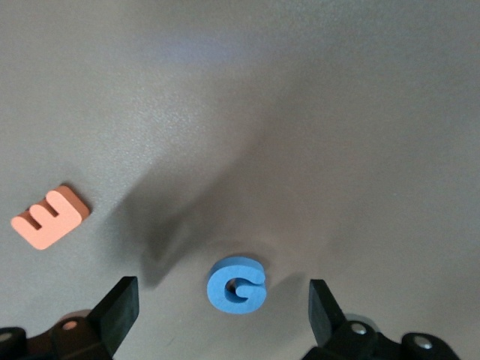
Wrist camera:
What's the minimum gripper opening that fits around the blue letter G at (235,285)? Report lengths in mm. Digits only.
30
